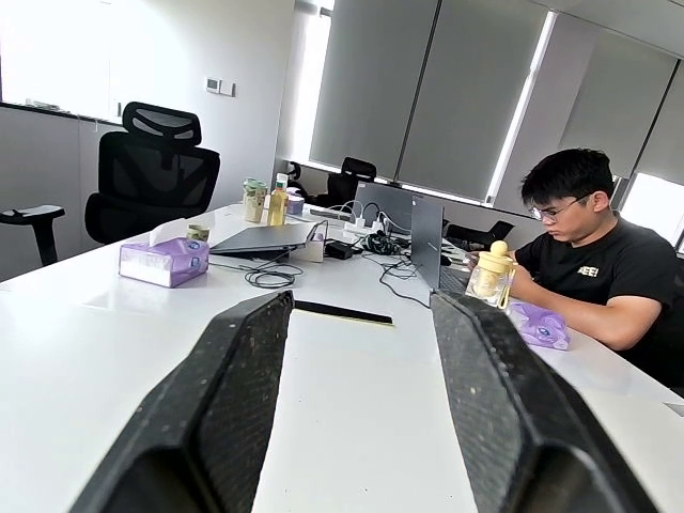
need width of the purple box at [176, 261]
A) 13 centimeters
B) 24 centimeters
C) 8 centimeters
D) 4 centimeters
C
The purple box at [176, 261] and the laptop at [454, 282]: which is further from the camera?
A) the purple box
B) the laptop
B
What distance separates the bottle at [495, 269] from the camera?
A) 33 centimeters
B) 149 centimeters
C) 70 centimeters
C
